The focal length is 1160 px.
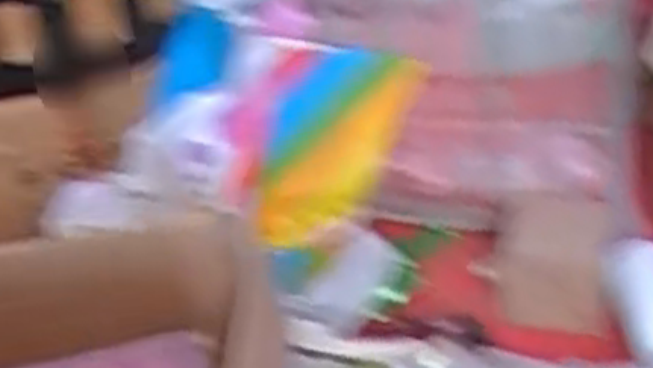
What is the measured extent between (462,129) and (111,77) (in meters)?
0.397

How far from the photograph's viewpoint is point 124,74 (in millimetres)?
1307

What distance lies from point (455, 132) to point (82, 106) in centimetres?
42.1

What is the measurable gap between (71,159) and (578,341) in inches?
24.24

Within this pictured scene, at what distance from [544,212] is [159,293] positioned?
1.977 feet

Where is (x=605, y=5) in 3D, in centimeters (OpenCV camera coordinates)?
(35.0, -22.5, 143.1)

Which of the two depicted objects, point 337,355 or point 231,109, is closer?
point 337,355

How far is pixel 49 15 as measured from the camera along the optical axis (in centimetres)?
126.8

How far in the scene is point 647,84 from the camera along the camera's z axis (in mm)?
1295

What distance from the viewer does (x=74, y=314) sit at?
84.7 cm

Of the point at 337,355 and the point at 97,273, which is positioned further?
the point at 337,355

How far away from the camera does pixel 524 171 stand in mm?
1322

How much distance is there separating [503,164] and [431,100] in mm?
111

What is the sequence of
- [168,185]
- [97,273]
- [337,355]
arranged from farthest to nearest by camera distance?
[168,185] > [337,355] > [97,273]

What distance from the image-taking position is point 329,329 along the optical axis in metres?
1.194

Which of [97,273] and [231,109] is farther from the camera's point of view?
[231,109]

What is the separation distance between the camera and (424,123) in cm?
131.3

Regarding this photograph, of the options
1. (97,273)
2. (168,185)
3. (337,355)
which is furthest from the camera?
(168,185)

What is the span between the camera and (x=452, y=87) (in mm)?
1305

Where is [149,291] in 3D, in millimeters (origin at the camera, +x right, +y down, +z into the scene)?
(-123, 75, 823)

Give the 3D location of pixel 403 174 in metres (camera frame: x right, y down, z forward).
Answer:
(0.089, -0.010, 1.324)

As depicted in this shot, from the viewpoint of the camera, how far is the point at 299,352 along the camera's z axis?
3.768ft

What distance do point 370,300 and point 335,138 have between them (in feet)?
0.634
